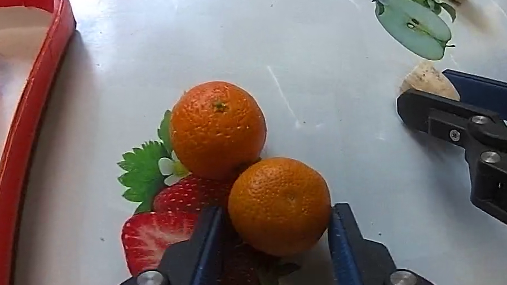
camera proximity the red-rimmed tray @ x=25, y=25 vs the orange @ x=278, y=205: orange
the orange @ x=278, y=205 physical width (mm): 34
